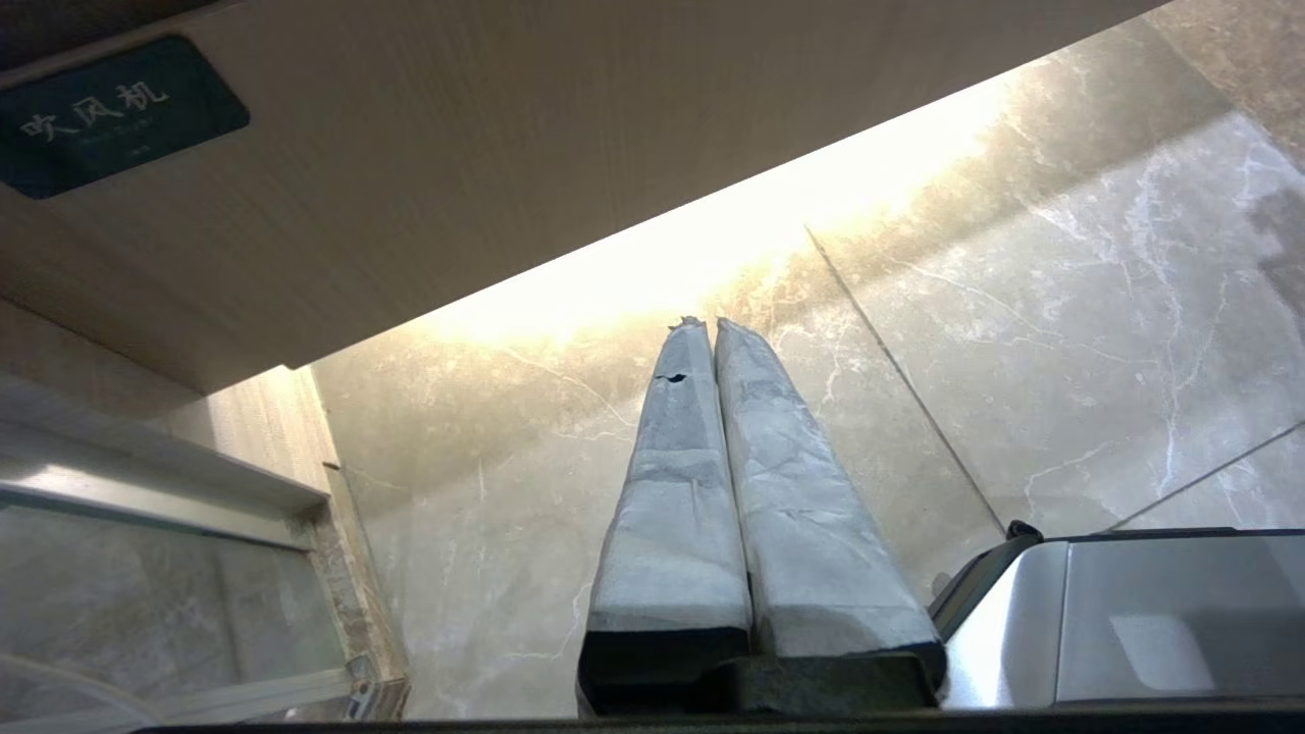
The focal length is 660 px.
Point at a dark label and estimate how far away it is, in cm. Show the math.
Position in the image: (113, 113)
Edges: (95, 60), (131, 167)
Size in the image = √((131 − 95)² + (167 − 60)²) = 113 px
True size ≈ 5.2 cm
Depth = focal length × true size / size in the image = 660 × 5.2 / 113 = 30.4 cm
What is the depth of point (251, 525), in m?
0.524
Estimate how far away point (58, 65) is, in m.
0.262
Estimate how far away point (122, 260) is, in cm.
35.3
